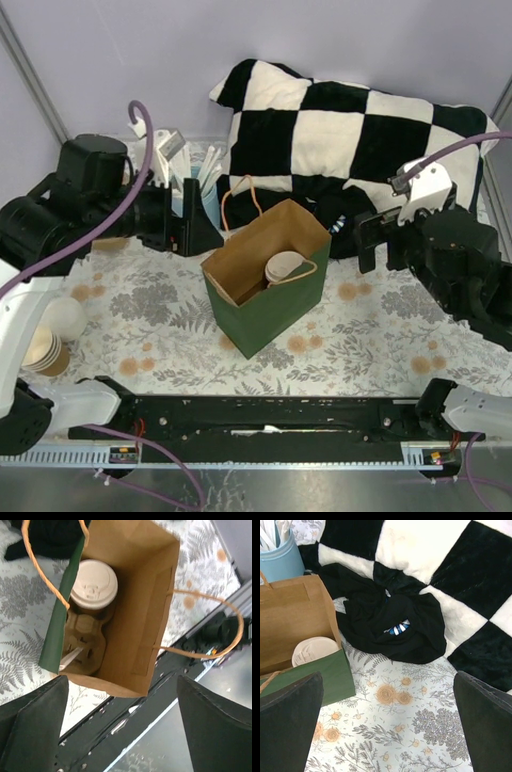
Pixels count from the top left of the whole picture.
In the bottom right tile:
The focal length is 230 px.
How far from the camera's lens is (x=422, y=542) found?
0.447m

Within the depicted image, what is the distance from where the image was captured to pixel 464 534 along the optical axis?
1.420 ft

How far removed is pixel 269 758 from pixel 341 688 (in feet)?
1.065

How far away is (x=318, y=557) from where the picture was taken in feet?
1.829

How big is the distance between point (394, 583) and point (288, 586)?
261 mm

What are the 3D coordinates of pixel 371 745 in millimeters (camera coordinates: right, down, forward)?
(-29, 206, 469)

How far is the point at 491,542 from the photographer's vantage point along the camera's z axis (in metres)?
0.429

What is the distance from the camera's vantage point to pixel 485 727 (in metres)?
0.100

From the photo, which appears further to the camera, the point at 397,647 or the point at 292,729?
the point at 397,647

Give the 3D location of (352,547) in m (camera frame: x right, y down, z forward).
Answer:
(-0.073, -0.215, 0.499)

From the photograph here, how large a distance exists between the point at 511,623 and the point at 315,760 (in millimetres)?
472

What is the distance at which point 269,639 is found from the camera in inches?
15.36

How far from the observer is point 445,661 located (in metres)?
0.554

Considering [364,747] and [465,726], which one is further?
[364,747]

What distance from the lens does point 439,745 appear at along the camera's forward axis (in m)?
0.479

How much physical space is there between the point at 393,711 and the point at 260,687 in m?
0.314
